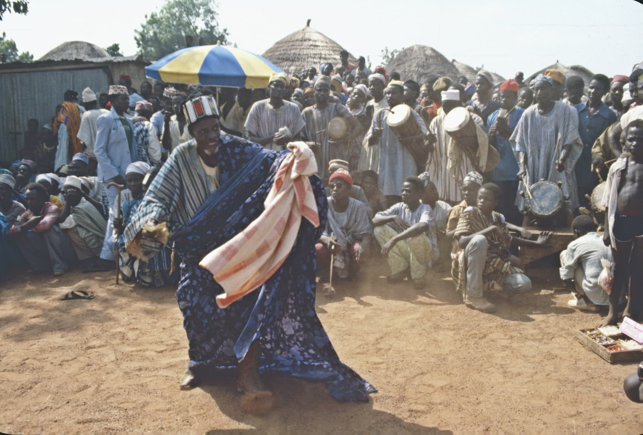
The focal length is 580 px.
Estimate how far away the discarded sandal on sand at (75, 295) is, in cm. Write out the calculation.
Opposite edges: (61, 297), (94, 296)
True span ≈ 37.6 cm
Span in the image = √((94 - 61)² + (297 - 296)²) = 33 px
Distance from the camera = focal length · true span / span in the image = 580 · 37.6 / 33 = 660.8 cm
